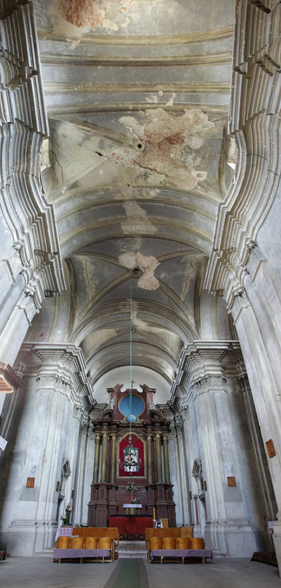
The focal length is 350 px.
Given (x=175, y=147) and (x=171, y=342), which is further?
(x=171, y=342)

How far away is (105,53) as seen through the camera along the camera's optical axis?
745cm

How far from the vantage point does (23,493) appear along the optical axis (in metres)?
10.3

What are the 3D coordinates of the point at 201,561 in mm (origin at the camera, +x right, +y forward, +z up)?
(1464, 8805, -6488)

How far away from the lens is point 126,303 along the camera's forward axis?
50.9 ft

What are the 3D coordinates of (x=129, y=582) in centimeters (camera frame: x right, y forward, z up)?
(-18, 558, -446)

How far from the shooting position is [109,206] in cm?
1092

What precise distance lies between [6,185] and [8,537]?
919cm

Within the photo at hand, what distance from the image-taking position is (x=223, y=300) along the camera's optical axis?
14.1 metres

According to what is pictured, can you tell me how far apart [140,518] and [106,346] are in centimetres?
817

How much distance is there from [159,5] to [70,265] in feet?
27.4

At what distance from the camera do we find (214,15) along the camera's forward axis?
22.4ft

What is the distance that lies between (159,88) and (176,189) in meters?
2.86

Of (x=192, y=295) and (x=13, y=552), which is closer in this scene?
(x=13, y=552)

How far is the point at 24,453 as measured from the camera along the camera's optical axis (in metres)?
10.9

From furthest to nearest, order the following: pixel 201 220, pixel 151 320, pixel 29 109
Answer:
1. pixel 151 320
2. pixel 201 220
3. pixel 29 109

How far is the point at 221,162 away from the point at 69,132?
13.3 feet

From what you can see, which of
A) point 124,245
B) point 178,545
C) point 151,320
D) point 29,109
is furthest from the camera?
point 151,320

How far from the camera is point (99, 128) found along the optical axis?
8844 millimetres

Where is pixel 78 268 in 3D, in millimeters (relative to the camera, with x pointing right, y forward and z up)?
(-2370, 13354, 971)

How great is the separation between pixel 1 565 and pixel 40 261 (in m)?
6.69

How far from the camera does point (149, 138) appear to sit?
30.0 ft

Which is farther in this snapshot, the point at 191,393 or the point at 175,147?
the point at 191,393
